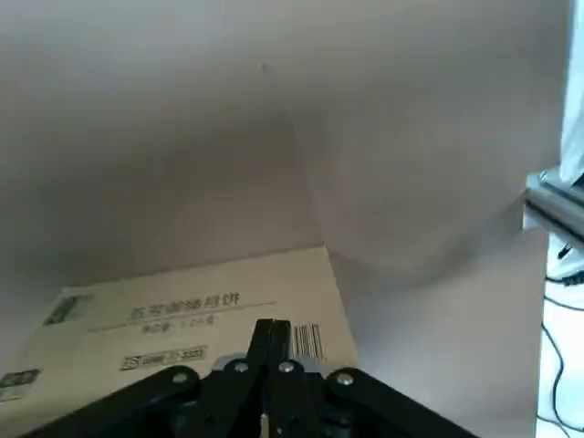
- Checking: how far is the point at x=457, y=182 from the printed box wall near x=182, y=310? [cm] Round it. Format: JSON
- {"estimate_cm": 34}
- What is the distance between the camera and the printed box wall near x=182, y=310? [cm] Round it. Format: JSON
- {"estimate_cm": 37}
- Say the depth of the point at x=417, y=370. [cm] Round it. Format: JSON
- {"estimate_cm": 57}
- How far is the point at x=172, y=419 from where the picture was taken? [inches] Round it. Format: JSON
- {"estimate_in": 4}
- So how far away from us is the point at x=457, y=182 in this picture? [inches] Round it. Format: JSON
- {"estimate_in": 16}
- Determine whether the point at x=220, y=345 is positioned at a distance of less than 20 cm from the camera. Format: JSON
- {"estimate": false}
